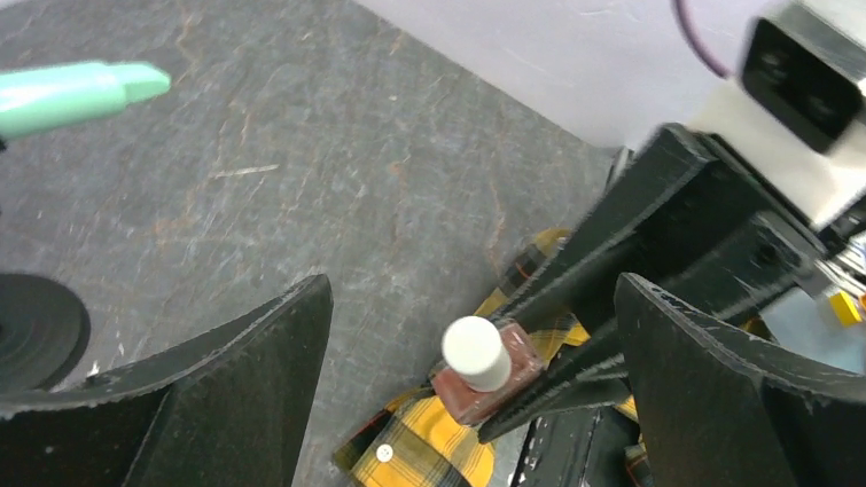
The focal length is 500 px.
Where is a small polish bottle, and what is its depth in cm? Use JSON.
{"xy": [494, 362], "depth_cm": 13.3}
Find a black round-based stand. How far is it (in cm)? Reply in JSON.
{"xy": [38, 322], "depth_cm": 37.1}
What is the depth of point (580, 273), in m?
0.18
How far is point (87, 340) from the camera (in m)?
0.39
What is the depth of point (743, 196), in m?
0.17
